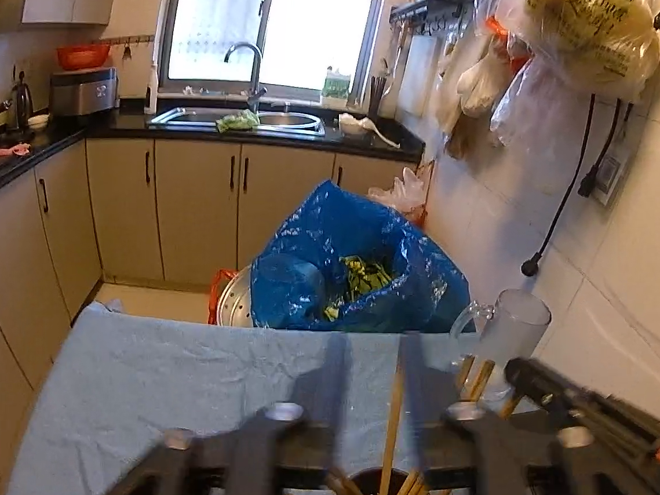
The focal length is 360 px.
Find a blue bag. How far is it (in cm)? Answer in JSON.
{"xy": [298, 273], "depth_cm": 72.2}
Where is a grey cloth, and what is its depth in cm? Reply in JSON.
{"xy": [124, 380], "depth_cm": 34.6}
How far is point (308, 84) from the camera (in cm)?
173.9
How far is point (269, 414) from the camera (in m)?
0.08
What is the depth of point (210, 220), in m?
1.35
